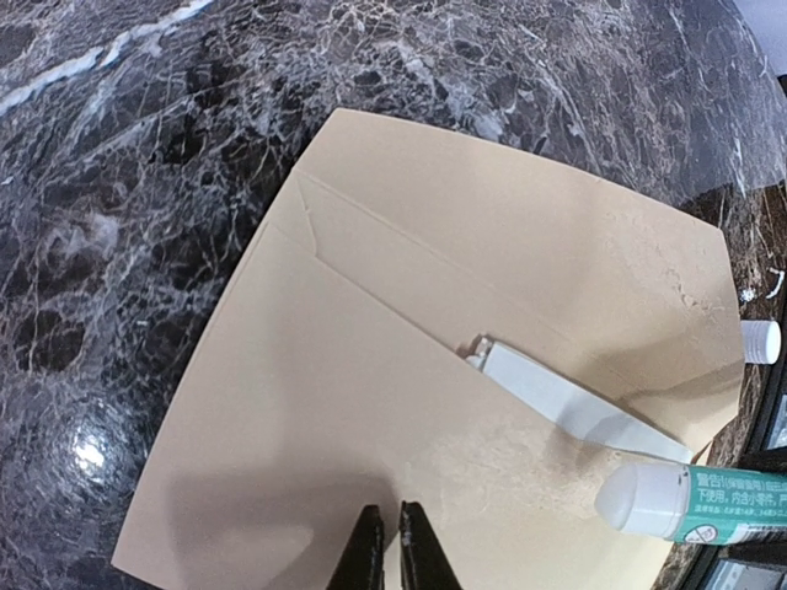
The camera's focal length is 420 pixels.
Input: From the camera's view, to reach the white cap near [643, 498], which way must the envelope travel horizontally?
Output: right
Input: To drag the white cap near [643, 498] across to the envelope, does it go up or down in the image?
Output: up
